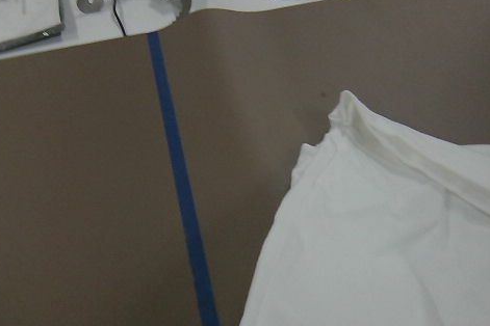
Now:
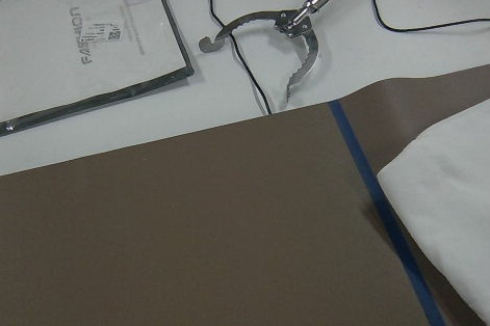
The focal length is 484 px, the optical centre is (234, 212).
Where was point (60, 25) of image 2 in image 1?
out of view
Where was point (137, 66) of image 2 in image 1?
[15, 24]
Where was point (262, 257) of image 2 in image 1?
[35, 172]
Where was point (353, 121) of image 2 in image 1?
[167, 53]
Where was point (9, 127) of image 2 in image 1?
out of view
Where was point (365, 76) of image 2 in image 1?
hidden
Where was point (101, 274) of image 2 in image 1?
out of view
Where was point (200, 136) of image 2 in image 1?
[12, 64]
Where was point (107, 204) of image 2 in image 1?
out of view
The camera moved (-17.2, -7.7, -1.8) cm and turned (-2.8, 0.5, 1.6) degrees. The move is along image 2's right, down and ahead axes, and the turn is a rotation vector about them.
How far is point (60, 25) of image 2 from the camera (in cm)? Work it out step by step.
Same point in image 1: out of view, so can't triangulate
Depth ≈ 68.3 cm
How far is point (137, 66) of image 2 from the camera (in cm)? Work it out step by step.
Same point in image 1: (15, 24)
Lens distortion: small
With the camera's turn undone = (15, 24) rotated by (2.8, -0.5, -1.6) degrees = (0, 2)
Disparity in x = 0 − 137 = -137 px
Pixels from centre = 0 − 234 = -234 px
Depth = (focal length × move right − pixels from centre × move ahead) / disparity = (484 × (-17.2) − (-234) × (-1.8)) / (-137) = (-8324.8 − 421.2) / (-137) = -8746 / (-137) = 63.8 cm
